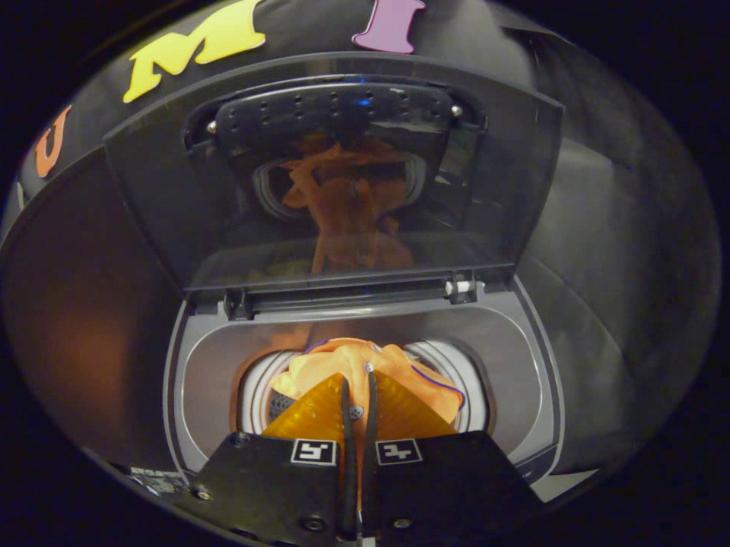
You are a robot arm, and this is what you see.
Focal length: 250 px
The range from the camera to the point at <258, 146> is 0.134 meters.
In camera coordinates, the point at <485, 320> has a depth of 0.222 meters.
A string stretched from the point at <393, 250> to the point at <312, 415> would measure 0.174 meters.
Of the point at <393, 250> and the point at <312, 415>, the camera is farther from the point at <393, 250>.
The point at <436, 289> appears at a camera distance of 0.250 meters.
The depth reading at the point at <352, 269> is 0.236 meters.
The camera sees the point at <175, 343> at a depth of 0.204 meters.
